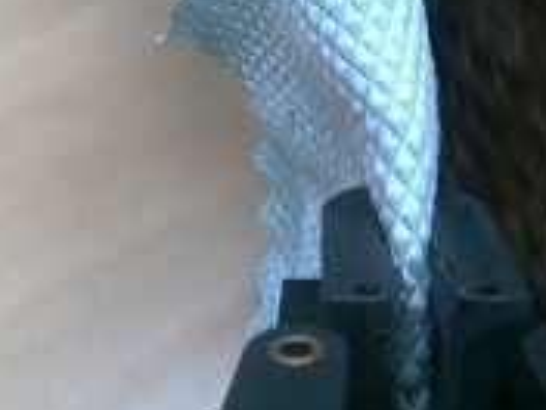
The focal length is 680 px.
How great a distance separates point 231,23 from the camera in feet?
0.48

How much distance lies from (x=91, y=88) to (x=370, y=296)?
0.615ft

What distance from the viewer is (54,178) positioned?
224 mm

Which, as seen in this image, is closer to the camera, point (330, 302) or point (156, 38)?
point (330, 302)

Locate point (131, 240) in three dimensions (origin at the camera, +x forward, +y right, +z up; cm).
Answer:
(21.2, -4.3, -1.1)

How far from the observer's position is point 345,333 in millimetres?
78

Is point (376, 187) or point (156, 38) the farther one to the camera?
point (156, 38)

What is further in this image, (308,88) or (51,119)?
(51,119)

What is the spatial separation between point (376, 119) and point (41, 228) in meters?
0.15

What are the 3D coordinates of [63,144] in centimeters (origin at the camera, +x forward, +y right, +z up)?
(23.0, -6.9, 2.0)

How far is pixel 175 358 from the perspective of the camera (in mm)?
193

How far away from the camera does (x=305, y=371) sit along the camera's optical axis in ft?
0.22

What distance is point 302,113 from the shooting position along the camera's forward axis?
0.14 metres

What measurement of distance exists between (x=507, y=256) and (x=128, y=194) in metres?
0.16

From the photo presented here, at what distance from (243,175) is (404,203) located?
0.437 ft

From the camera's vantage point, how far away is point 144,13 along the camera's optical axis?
0.26m

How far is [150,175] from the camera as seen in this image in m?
0.22

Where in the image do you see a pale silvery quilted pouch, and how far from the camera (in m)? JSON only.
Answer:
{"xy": [339, 20], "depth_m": 0.096}
